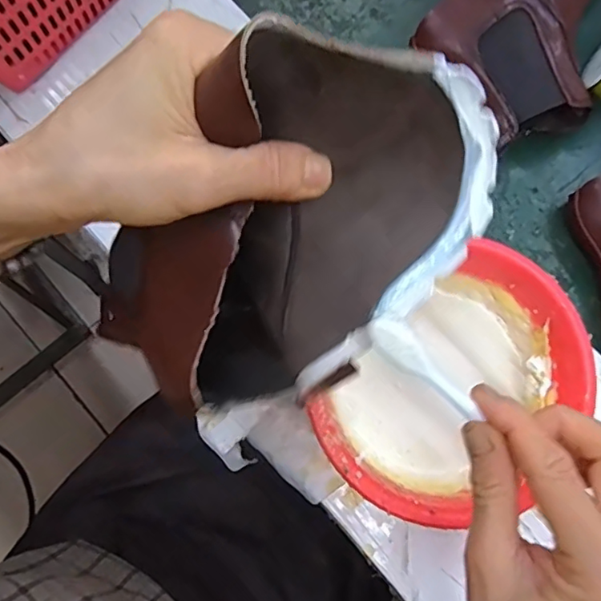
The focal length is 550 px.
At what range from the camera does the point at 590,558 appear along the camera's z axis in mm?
207

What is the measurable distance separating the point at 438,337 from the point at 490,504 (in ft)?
0.648

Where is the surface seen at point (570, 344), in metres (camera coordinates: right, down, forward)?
(0.186, 0.031, 0.364)

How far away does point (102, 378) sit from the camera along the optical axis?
4.052 ft

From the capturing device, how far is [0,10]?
41.2 centimetres

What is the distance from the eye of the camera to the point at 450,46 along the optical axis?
48.3 cm

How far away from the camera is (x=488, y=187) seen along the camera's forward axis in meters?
0.240

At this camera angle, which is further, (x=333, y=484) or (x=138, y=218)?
(x=333, y=484)

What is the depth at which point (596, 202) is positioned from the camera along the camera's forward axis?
18.05 inches

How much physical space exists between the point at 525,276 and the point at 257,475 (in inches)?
11.38

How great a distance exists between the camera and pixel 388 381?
42.1cm

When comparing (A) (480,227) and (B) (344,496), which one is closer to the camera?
(A) (480,227)

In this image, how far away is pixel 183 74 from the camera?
0.687 feet

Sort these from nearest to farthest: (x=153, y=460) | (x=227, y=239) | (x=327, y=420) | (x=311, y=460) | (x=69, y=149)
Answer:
(x=69, y=149) < (x=227, y=239) < (x=327, y=420) < (x=311, y=460) < (x=153, y=460)

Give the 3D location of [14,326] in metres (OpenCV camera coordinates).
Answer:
(-0.588, 0.055, 1.174)

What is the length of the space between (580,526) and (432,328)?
0.227 m

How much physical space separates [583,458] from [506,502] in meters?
0.039

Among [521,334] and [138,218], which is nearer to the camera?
[138,218]

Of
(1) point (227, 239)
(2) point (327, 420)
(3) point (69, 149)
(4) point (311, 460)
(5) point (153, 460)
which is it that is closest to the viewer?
(3) point (69, 149)

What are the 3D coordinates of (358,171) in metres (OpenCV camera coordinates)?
(0.027, -0.058, 0.245)

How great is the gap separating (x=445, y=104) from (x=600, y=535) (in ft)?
0.605

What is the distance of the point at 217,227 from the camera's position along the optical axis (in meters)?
0.242

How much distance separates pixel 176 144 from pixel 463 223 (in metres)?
0.127
